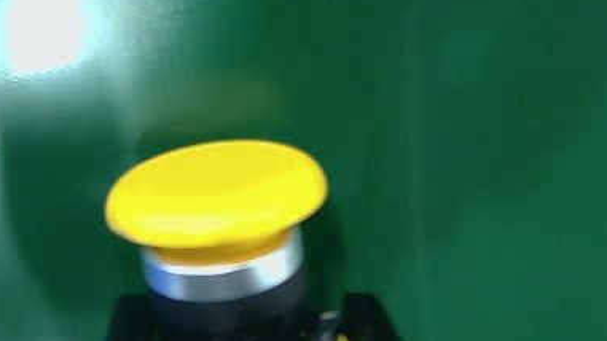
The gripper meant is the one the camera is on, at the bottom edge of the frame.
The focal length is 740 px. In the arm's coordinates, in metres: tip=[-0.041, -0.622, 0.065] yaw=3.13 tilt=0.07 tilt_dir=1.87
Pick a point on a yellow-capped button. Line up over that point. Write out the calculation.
Yellow-capped button: at (225, 195)
Spot straight below the gripper: (257, 336)
Error right in the picture ≈ -0.007 m
Error up in the picture ≈ 0.039 m
Picture right, in the arm's axes = (cos(yaw), sin(yaw)) = (cos(3.13), sin(3.13)) = (-1.000, 0.012)
Picture up, in the arm's axes = (-sin(yaw), cos(yaw)) = (-0.012, -1.000)
Move = error right * picture right + error up * picture up = -0.007 * (-1.000, 0.012) + 0.039 * (-0.012, -1.000) = (0.007, -0.039) m
Target = tip + move = (-0.041, -0.622) + (0.007, -0.039) = (-0.034, -0.661) m
Distance to move = sqrt(0.007^2 + (-0.039)^2) = 0.040 m
Lined up before the move (within 0.02 m)? 0.040 >= 0.02, so no
